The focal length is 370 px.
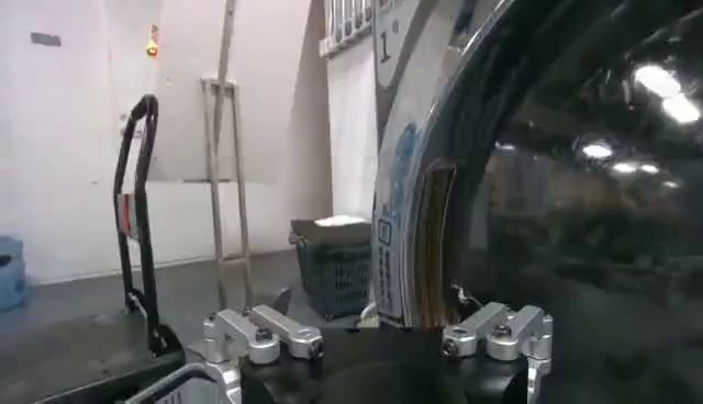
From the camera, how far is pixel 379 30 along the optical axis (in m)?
0.41
